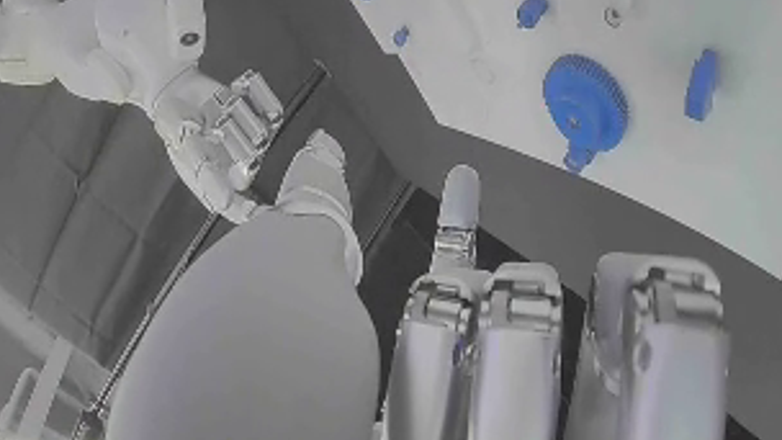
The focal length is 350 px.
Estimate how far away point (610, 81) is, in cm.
16.8
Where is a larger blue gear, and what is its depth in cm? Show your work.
Position in the image: (587, 104)
Endpoints: (572, 56), (601, 149)
Span in pixels = sqrt((601 - 572)^2 + (149 - 56)^2) = 97 px
True span: about 5.4 cm
Distance = focal length * true span / span in pixels = 350 * 5.4 / 97 = 19.5 cm
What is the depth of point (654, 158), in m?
0.176
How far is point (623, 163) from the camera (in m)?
0.207
